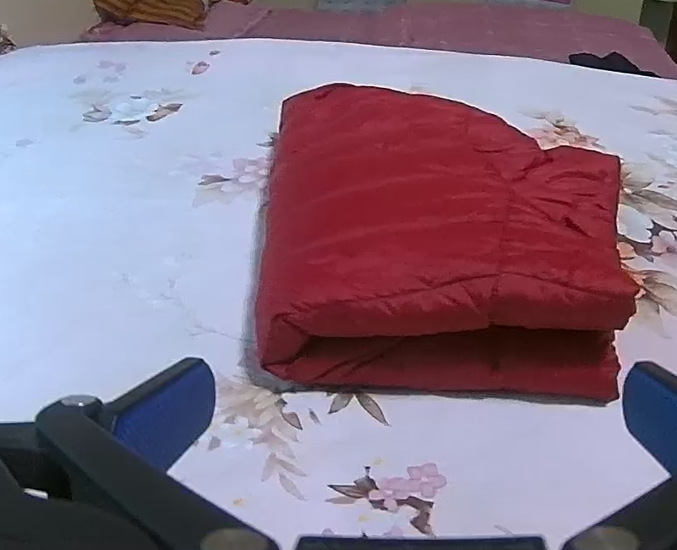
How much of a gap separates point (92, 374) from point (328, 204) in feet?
0.62

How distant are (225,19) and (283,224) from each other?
1.82 meters

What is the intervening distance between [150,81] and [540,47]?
1.39 metres

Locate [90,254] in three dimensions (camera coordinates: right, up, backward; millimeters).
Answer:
(-197, 13, -476)

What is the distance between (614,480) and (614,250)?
15.0cm

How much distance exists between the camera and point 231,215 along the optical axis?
52.3 centimetres

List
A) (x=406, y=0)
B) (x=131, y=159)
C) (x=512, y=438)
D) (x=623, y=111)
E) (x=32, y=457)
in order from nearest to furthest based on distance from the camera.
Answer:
(x=32, y=457), (x=512, y=438), (x=131, y=159), (x=623, y=111), (x=406, y=0)

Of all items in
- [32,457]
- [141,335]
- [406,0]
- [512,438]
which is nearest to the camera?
[32,457]

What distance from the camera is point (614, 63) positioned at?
1422 mm

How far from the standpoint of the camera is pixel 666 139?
0.68 m

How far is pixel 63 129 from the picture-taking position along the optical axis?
0.66 meters

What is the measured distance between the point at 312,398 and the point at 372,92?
0.30m

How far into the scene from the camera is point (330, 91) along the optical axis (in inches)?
22.32

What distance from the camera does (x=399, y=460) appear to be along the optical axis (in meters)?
0.33

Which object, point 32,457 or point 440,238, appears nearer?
point 32,457

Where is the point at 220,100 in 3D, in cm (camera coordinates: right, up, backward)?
(-14.3, 20.2, -72.2)

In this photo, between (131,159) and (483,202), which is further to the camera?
(131,159)

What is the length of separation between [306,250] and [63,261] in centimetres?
21.9

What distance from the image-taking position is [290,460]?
1.076 feet

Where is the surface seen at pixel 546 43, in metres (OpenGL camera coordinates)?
(0.642, 0.721, -1.810)

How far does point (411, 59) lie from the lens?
845mm

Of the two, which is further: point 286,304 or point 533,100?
point 533,100

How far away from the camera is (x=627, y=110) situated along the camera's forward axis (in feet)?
2.44
